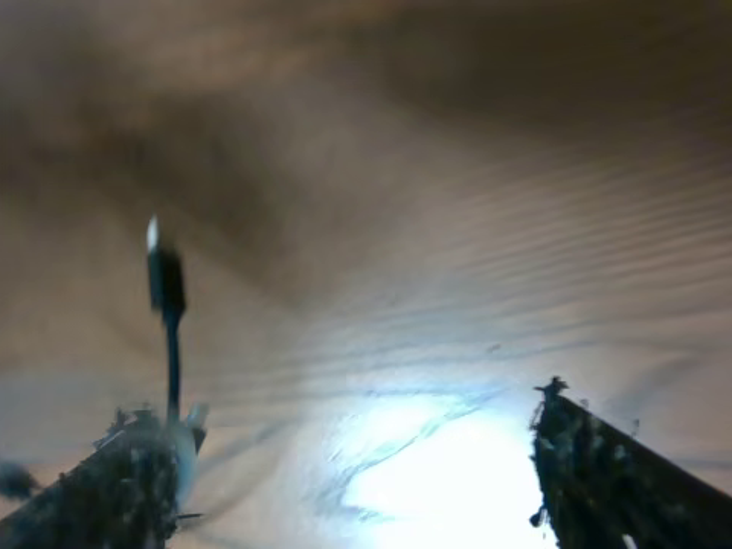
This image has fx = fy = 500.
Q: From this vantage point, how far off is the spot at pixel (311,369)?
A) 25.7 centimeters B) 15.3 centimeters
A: A
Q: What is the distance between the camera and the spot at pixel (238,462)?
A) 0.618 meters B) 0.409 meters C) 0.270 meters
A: C
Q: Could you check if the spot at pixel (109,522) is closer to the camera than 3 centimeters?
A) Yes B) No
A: B
